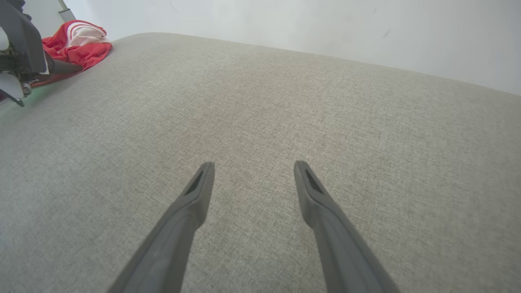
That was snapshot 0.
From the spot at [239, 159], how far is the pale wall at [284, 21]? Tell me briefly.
~46.2 cm

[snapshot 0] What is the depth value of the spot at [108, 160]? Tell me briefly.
Estimated at 15.8 cm.

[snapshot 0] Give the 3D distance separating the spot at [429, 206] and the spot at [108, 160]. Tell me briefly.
Straight line: 23.0 cm.

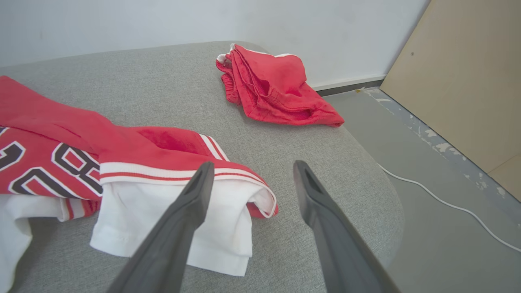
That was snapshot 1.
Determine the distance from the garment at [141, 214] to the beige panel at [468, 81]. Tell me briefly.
I get 113.2 cm.

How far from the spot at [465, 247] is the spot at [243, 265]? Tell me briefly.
About 75.0 cm, straight-line.

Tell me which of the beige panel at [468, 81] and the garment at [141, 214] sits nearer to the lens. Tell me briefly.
The garment is closer to the camera.

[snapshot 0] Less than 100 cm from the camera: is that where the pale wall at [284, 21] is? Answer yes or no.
yes

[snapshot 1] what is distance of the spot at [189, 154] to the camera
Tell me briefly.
Maybe 17.8 cm.

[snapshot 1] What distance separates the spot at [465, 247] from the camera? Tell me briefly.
That's 55.6 cm.

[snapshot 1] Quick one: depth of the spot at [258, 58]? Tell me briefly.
Its depth is about 29.5 cm.

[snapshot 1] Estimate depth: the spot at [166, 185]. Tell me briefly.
I'd say 15.0 cm.

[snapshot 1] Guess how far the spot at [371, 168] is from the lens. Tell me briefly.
Roughly 27.3 cm from the viewpoint.

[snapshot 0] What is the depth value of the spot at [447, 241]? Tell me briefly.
Roughly 10.5 cm.

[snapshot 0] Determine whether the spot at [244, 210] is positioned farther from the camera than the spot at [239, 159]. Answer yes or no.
no

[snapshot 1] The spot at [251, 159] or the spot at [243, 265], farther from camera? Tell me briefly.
The spot at [251, 159] is more distant.

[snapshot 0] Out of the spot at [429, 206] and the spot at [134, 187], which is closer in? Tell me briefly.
Should be the spot at [429, 206].

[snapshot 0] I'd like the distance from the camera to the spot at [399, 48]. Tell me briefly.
38.3 cm from the camera.

